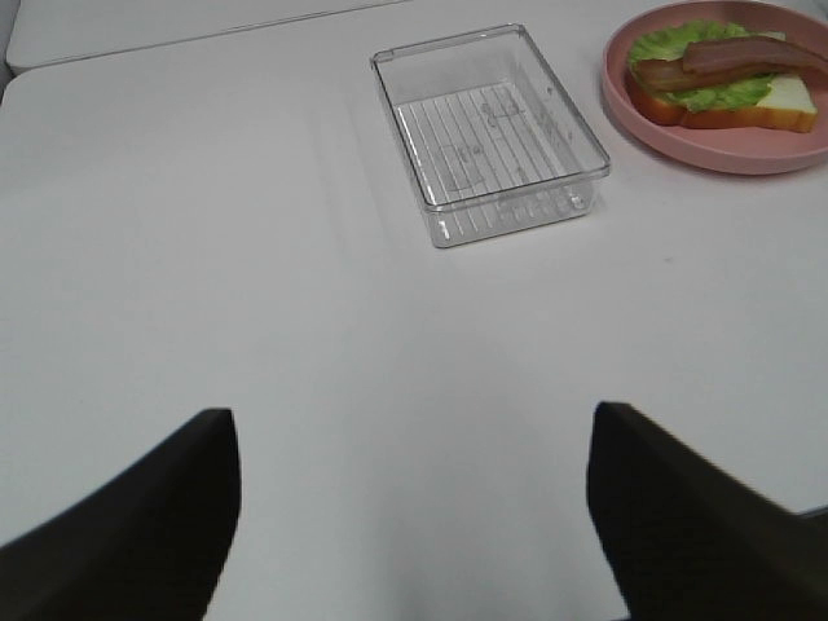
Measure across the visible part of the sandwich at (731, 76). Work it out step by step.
Real size ≈ 13.9 cm
Endpoints: (627, 67), (806, 84)
Size in pixels = √((806 - 627)² + (84 - 67)²) = 180 px
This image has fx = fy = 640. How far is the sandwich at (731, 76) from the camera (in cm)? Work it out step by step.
Distance = focal length × real size / size in pixels = 640 × 13.9 / 180 = 49.4 cm
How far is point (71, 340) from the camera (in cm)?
43.5
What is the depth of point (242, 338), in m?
0.427
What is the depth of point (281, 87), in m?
0.597
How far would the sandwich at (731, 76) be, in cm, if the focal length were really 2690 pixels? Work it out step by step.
Distance = focal length × real size / size in pixels = 2690 × 13.9 / 180 = 207.7 cm
